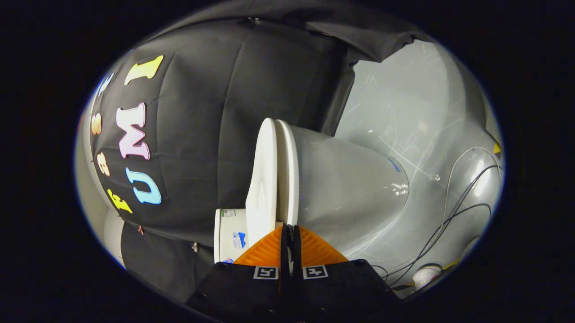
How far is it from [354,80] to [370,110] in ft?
0.822

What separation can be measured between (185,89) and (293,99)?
1.728ft

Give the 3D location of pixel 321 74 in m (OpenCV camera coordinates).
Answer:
(0.150, -0.527, 0.581)

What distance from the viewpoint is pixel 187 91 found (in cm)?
45.4

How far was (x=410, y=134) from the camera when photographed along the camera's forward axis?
35.0cm

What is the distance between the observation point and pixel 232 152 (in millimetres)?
697

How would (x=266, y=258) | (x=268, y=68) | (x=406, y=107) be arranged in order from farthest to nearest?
(x=268, y=68) > (x=406, y=107) > (x=266, y=258)

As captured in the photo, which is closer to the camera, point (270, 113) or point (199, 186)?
point (270, 113)

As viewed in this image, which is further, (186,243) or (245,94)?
(186,243)

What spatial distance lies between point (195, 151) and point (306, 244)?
0.746 metres

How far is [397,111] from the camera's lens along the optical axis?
1.287 ft

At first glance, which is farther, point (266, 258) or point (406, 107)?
point (406, 107)

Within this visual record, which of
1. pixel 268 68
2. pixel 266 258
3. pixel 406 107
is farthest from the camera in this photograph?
pixel 268 68

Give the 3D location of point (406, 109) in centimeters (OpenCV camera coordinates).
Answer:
(39.5, -22.8, 35.0)

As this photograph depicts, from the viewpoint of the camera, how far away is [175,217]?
2.663ft

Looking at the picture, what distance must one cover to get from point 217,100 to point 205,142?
0.242 metres

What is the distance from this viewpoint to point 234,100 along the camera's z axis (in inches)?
21.95

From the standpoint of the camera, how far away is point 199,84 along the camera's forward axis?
1.495 ft

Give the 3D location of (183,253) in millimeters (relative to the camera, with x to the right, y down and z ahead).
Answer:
(-1029, 943, 870)

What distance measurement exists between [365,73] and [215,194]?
112.8 cm

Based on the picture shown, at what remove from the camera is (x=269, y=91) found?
579mm

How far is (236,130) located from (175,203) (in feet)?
2.406

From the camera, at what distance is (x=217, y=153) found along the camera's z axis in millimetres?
675
